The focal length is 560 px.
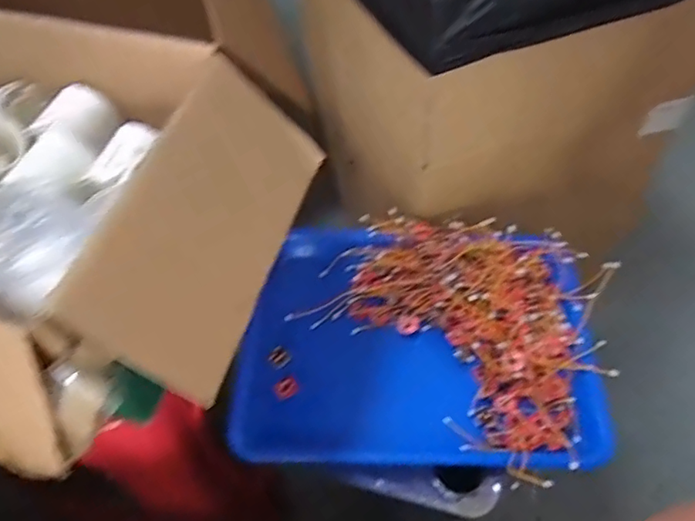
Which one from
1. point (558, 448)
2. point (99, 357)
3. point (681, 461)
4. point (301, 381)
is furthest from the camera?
point (681, 461)

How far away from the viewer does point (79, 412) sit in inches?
12.11

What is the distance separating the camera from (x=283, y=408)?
525 mm

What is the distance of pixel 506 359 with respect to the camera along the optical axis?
523 millimetres

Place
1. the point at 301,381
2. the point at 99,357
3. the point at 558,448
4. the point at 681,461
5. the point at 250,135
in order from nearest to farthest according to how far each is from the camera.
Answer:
the point at 99,357 → the point at 250,135 → the point at 558,448 → the point at 301,381 → the point at 681,461

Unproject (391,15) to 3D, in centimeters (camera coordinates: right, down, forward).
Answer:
(3.9, -21.8, 49.6)

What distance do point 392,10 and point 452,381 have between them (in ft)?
1.141

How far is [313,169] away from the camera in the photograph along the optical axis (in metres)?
0.428

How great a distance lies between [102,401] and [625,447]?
80.6 cm

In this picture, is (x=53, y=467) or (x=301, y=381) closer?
(x=53, y=467)

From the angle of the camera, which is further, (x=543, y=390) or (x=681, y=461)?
(x=681, y=461)

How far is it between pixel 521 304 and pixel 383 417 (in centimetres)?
17.5

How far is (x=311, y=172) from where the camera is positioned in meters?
0.429

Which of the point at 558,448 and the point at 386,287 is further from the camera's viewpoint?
the point at 386,287

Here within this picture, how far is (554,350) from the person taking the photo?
0.548m

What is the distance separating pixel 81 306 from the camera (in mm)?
290

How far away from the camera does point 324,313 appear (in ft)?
1.917

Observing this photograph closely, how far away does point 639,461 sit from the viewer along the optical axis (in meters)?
0.833

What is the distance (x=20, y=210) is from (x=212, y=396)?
0.165 m

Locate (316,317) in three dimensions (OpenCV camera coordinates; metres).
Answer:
(-0.032, 0.060, 0.584)

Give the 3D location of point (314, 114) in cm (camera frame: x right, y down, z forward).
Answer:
(-5.6, -25.2, 96.8)

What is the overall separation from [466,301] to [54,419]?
369mm

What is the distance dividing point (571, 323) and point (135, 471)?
440mm
